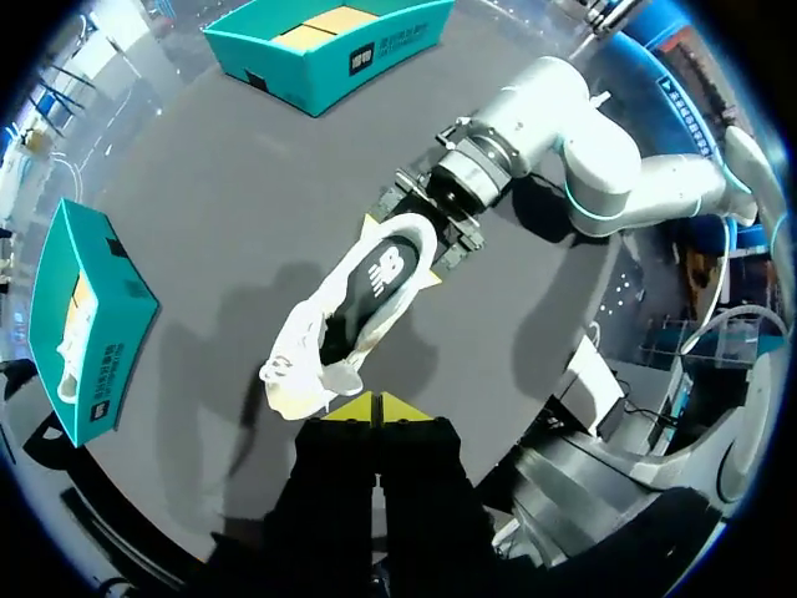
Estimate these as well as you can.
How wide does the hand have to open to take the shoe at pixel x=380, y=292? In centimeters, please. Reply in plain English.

The physical width of the shoe at pixel x=380, y=292 comes out to 8.9 cm.

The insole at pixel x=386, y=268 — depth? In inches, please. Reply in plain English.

The camera is separated from the insole at pixel x=386, y=268 by 12.5 in.

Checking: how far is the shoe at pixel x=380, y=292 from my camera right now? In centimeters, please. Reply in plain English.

Along the camera's viewing axis, the shoe at pixel x=380, y=292 is 31.7 cm out.

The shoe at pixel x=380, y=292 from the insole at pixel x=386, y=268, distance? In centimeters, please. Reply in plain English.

Measured point to point, the shoe at pixel x=380, y=292 and the insole at pixel x=386, y=268 are 2.9 cm apart.

